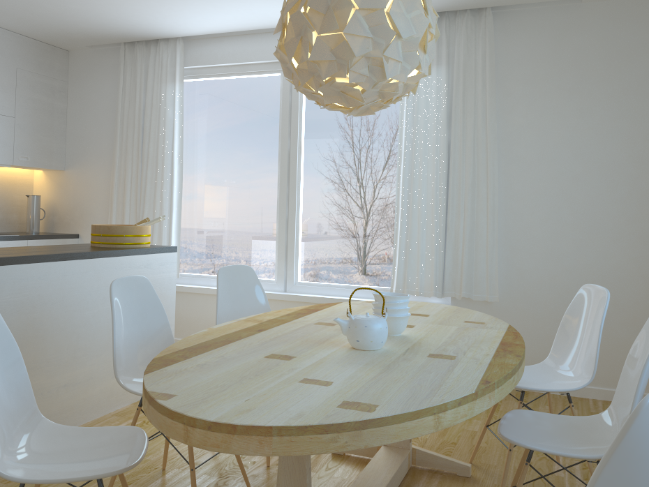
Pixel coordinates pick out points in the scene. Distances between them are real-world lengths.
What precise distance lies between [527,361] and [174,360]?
3.14 m

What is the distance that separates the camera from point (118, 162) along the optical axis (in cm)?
556

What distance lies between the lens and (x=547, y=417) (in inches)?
91.6

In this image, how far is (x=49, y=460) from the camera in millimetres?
1851

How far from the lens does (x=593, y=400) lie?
4.22 meters

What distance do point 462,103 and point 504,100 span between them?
0.30m

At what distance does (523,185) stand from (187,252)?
2.90 metres

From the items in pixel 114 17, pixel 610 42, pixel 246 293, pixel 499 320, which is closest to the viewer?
pixel 499 320

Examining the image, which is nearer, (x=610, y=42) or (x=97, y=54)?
(x=610, y=42)

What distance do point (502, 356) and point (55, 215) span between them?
499 centimetres

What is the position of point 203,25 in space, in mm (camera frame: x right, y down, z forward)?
(-982, -1767, 4892)

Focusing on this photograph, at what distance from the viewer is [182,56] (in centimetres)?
533

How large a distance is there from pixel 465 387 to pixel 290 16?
1.40 meters

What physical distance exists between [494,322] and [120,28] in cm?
395

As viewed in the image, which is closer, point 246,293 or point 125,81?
point 246,293

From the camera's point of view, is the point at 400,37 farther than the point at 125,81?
No

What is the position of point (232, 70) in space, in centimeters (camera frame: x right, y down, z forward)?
(-79, -150, 524)

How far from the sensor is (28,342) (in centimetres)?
307

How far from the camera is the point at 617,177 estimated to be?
416 cm

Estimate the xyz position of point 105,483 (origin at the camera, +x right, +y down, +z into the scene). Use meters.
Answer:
(-0.95, 1.04, 2.74)

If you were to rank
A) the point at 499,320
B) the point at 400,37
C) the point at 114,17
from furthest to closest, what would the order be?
the point at 114,17 → the point at 499,320 → the point at 400,37

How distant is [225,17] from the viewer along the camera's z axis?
15.3ft

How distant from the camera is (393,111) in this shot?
188 inches
